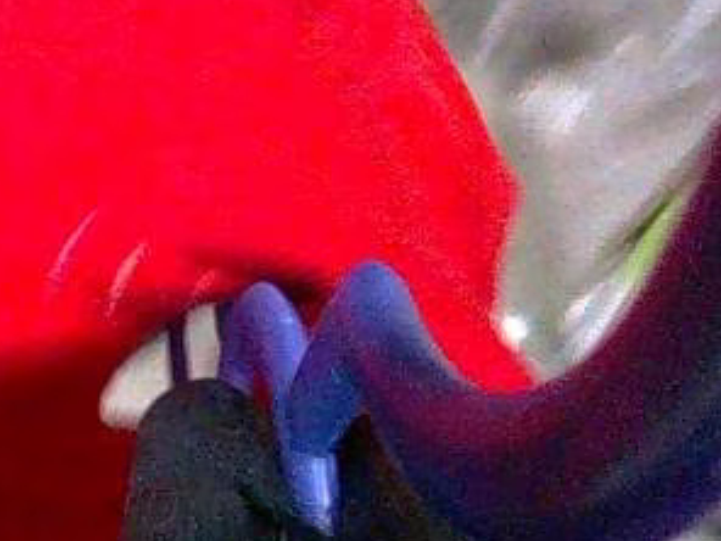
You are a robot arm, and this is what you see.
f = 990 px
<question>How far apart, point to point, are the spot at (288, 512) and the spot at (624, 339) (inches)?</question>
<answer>1.0in</answer>
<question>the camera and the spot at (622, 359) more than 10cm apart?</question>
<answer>no</answer>
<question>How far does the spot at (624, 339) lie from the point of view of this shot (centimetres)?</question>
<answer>6.4cm</answer>
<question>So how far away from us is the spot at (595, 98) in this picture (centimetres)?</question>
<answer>53.9cm</answer>
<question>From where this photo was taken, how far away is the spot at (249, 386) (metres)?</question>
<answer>0.088m</answer>
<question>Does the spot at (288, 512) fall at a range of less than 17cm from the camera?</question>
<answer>yes</answer>
